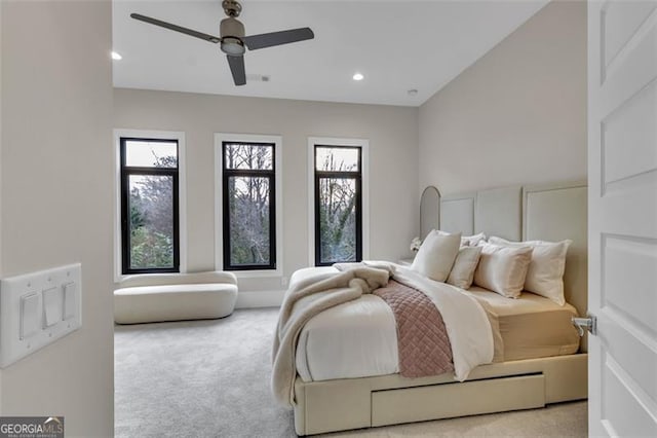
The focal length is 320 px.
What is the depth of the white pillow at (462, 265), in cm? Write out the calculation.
Edge pixels: (471, 246), (458, 287)
True size: about 36.5 cm
Size in the image = sqrt((471 - 458)^2 + (287 - 246)^2) = 43 px
Distance = focal length * true size / size in the image = 320 * 36.5 / 43 = 271.6 cm
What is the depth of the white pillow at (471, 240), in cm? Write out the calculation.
Edge pixels: (460, 242), (486, 237)
True size: about 25.1 cm
Size in the image = sqrt((486 - 460)^2 + (242 - 237)^2) = 26 px
Distance = focal length * true size / size in the image = 320 * 25.1 / 26 = 308.9 cm
